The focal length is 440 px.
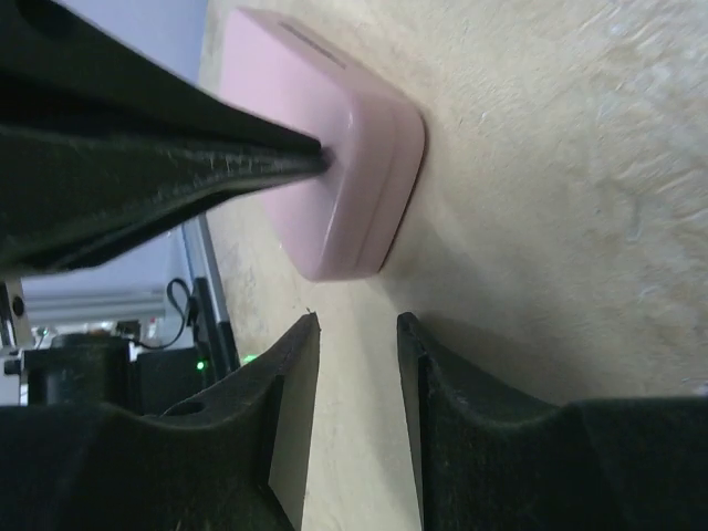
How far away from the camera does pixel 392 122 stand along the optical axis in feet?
0.43

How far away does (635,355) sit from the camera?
0.09 meters

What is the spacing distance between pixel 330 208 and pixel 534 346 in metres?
0.07

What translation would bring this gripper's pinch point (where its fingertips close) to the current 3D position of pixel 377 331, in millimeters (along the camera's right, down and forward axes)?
(8, 8, 22)

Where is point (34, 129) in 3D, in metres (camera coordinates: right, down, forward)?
(-0.051, -0.022, 0.067)

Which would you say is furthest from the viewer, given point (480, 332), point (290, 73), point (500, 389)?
point (290, 73)

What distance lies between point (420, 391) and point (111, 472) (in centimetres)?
6.9

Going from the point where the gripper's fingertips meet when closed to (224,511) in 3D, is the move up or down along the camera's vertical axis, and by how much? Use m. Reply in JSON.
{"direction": "down", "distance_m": 0.016}

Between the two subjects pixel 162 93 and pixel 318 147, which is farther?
pixel 318 147

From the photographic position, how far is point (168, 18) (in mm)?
414

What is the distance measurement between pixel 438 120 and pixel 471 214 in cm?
3.3

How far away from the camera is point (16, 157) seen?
0.206 ft

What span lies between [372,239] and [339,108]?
44 millimetres

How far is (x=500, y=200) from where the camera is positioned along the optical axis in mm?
116

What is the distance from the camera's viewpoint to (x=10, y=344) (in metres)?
0.30

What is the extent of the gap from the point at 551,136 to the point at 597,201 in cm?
2.0

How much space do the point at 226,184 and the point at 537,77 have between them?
0.08m

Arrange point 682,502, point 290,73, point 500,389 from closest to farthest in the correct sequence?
point 682,502 → point 500,389 → point 290,73

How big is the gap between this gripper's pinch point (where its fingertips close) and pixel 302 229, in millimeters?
38

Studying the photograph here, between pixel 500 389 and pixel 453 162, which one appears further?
pixel 453 162

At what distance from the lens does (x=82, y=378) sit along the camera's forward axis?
32.3 centimetres

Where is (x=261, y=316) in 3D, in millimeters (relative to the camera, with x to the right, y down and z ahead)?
(-69, 31, 301)

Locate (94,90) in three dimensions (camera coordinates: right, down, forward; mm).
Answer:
(-47, -32, 75)

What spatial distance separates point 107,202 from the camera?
76 millimetres

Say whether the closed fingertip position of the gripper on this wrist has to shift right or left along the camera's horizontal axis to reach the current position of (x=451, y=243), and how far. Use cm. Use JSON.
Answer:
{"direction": "right", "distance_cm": 2.9}

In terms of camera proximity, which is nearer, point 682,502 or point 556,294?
point 682,502

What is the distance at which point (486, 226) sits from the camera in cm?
12.1
